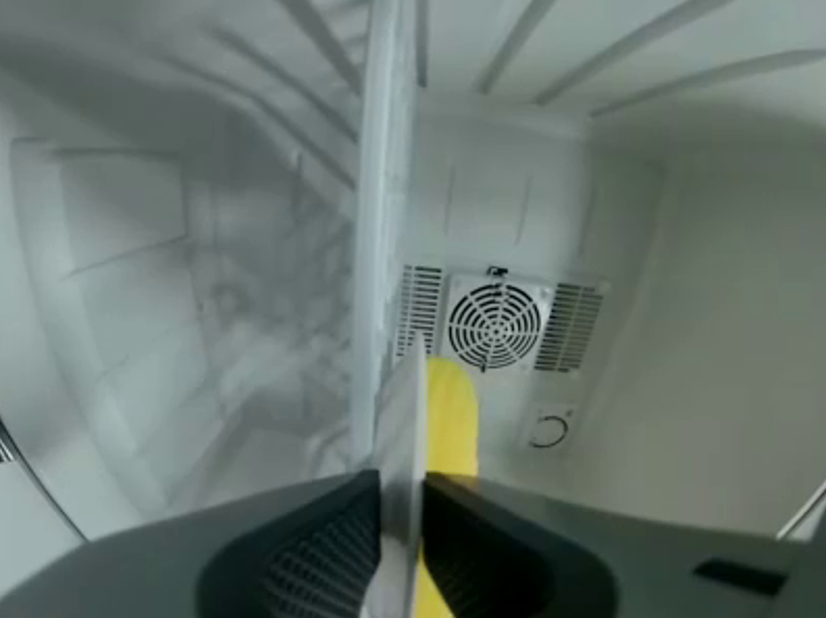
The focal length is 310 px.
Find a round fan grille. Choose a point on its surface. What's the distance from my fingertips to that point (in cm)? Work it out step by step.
Where the fingertips would meet: pixel (432, 465), depth ≈ 11.0 cm
Round fan grille: pixel (498, 319), depth ≈ 25.4 cm
Ahead = object depth − fingertip depth = 25.4 − 11.0 = 14.4 cm
Right of the fingertips ≈ 6.5 cm
Down from the fingertips ≈ -5.5 cm
Straight-line distance = √(ahead² + right² + down²) = √(14.4² + 6.5² + (-5.5)²) = 16.7 cm
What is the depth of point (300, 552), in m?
0.060
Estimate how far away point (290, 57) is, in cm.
13.3
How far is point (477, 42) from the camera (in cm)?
10.9
